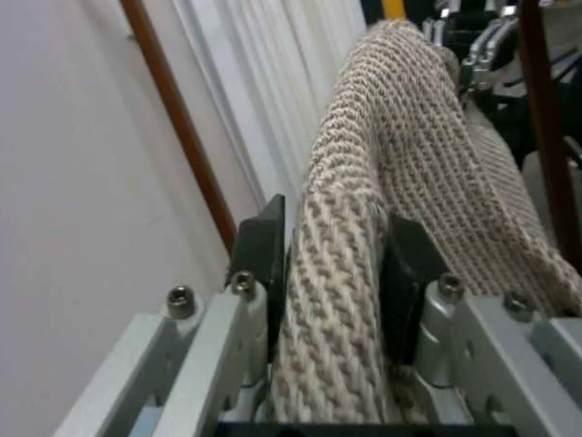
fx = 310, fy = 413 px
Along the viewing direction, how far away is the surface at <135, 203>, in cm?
72
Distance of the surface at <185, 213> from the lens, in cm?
85
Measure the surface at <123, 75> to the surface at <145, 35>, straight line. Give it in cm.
11
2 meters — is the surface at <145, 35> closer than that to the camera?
yes
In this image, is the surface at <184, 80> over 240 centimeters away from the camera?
no
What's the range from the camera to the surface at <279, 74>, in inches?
44
